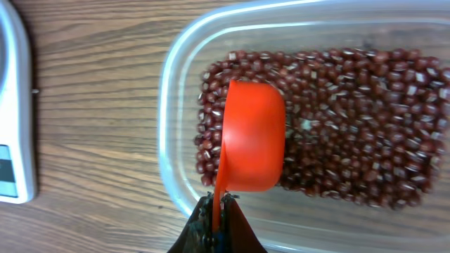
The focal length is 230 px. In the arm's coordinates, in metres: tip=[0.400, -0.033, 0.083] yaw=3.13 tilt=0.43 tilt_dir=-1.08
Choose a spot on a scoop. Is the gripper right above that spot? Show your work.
Scoop: pixel (252, 151)
Where the gripper would land: (230, 195)
Offset right in the image ≈ 0.011 m
Offset up in the image ≈ 0.022 m
Image right, in the arm's axes = (cos(yaw), sin(yaw)) = (cos(3.13), sin(3.13)) = (-1.000, 0.012)
Image up, in the arm's axes = (-sin(yaw), cos(yaw)) = (-0.012, -1.000)
Move = offset right × image right + offset up × image up = 0.011 × (-1.000, 0.012) + 0.022 × (-0.012, -1.000) = (-0.011, -0.022) m
New position = tip + move = (0.400, -0.033) + (-0.011, -0.022) = (0.389, -0.055) m
Length of the move = √((-0.011)² + (-0.022)²) = 0.025 m
Lined up (within 0.02 m)? 0.025 ≥ 0.02, so no
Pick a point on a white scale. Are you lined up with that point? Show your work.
White scale: pixel (17, 176)
Where the gripper would land: (230, 195)
Offset right in the image ≈ -0.226 m
Offset up in the image ≈ -0.024 m, after correcting for the viewing angle (in raw pixels, the point is above the landing spot)
Image right, in the arm's axes = (cos(yaw), sin(yaw)) = (cos(3.13), sin(3.13)) = (-1.000, 0.012)
Image up, in the arm's axes = (-sin(yaw), cos(yaw)) = (-0.012, -1.000)
Move = offset right × image right + offset up × image up = -0.226 × (-1.000, 0.012) + (-0.024) × (-0.012, -1.000) = (0.226, 0.021) m
New position = tip + move = (0.400, -0.033) + (0.226, 0.021) = (0.626, -0.012) m
Length of the move = √(0.226² + 0.021²) = 0.227 m
Lined up (within 0.02 m)? 0.227 ≥ 0.02, so no
